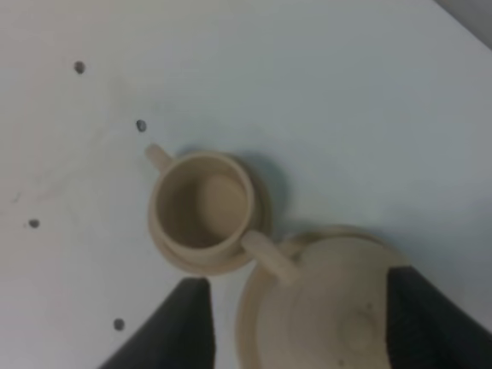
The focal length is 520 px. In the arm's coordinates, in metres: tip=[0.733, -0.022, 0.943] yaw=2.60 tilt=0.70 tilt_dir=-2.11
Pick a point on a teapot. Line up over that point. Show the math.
Teapot: pixel (333, 313)
Spot straight below the gripper: (272, 312)
Offset right in the picture ≈ 0.026 m
Offset up in the picture ≈ -0.001 m
Picture right, in the arm's axes = (cos(yaw), sin(yaw)) = (cos(2.60), sin(2.60)) = (-0.857, 0.516)
Picture up, in the arm's axes = (-sin(yaw), cos(yaw)) = (-0.516, -0.857)
Move = offset right × picture right + offset up × picture up = 0.026 × (-0.857, 0.516) + (-0.001) × (-0.516, -0.857) = (-0.022, 0.014) m
Goal = tip + move = (0.733, -0.022) + (-0.022, 0.014) = (0.711, -0.008) m
Distance to move = √((-0.022)² + 0.014²) = 0.026 m
Already lined up (within 0.02 m)? 0.026 ≥ 0.02, so no
